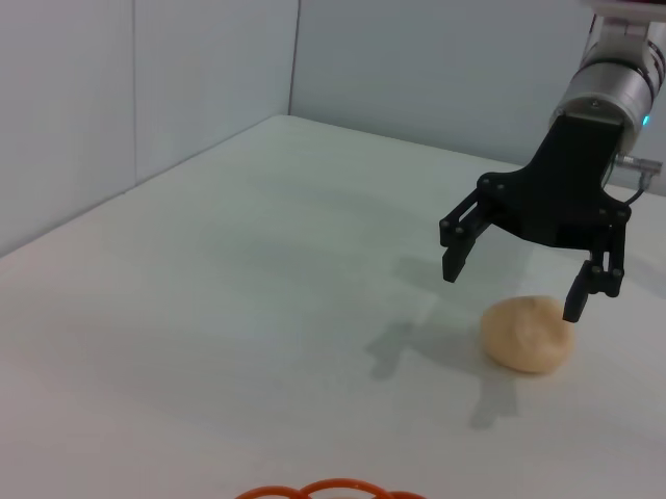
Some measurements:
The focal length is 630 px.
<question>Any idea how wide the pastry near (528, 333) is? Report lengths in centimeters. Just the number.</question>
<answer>6.4</answer>
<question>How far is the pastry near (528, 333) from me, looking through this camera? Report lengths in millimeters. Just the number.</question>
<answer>450</answer>
